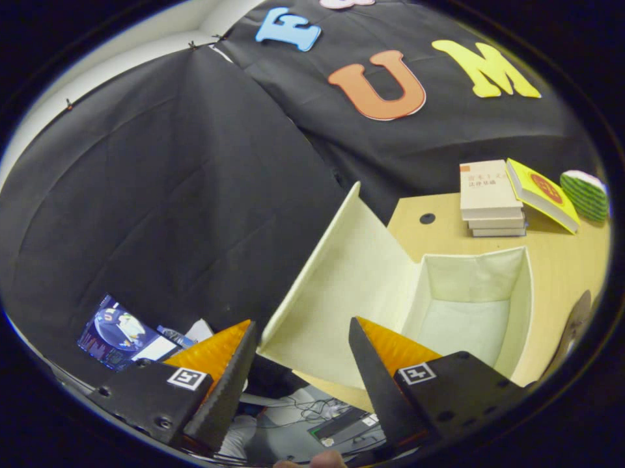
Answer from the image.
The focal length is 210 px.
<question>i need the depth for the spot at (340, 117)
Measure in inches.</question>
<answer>About 28.4 inches.</answer>
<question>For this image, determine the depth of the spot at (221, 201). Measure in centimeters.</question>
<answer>The depth is 77.9 centimeters.</answer>
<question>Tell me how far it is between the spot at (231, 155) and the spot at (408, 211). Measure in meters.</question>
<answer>They're about 0.720 meters apart.</answer>
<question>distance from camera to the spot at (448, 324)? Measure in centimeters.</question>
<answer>It's about 31.6 centimeters away.</answer>
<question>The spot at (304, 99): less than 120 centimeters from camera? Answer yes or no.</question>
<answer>Yes</answer>
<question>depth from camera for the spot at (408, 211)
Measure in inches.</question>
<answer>28.4 inches from the camera.</answer>
